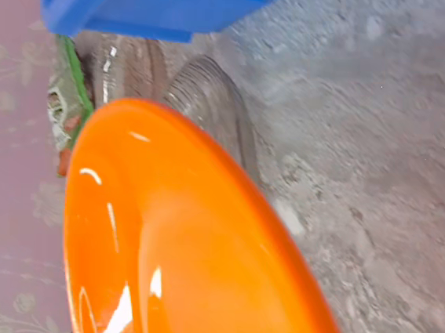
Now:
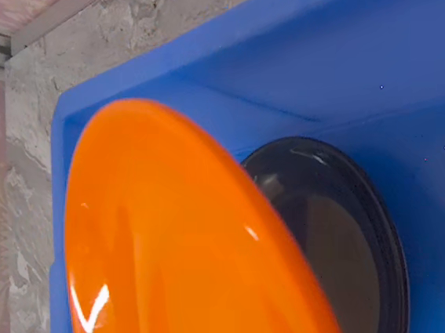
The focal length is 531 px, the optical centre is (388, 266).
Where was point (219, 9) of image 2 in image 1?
out of view
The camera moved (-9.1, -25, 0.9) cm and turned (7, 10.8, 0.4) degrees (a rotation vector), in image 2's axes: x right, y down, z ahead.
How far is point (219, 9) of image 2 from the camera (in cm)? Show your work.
Same point in image 1: out of view, so can't triangulate
Depth by eye ≈ 34.2 cm
